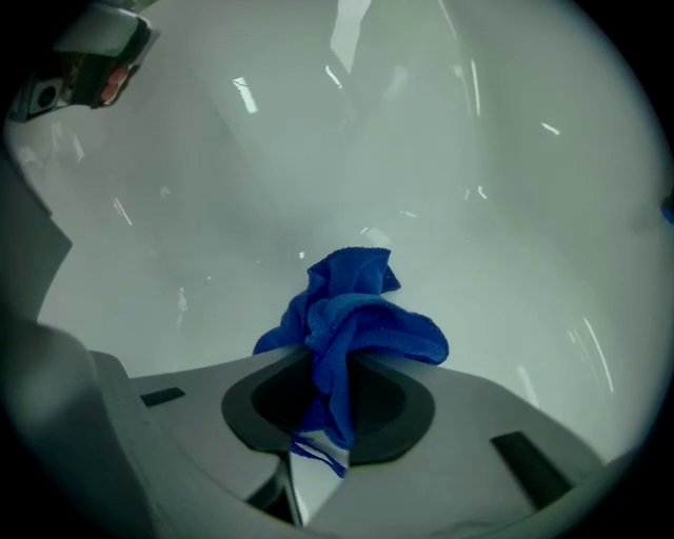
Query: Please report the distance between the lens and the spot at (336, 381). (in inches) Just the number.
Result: 3.2
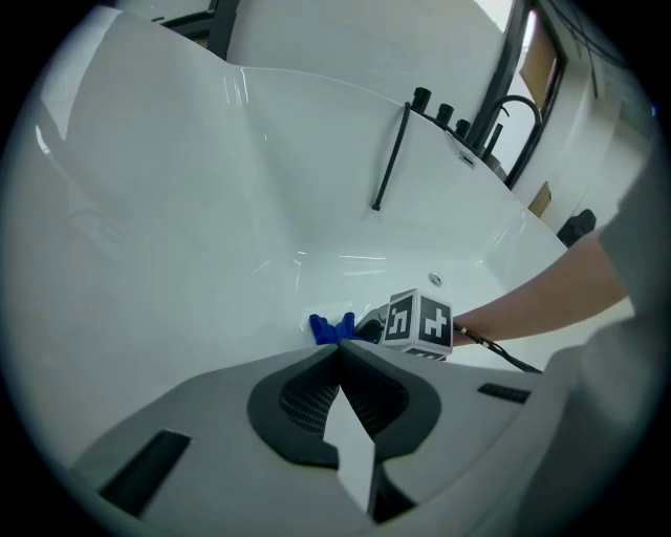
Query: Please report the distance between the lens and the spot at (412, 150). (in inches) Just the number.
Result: 11.7
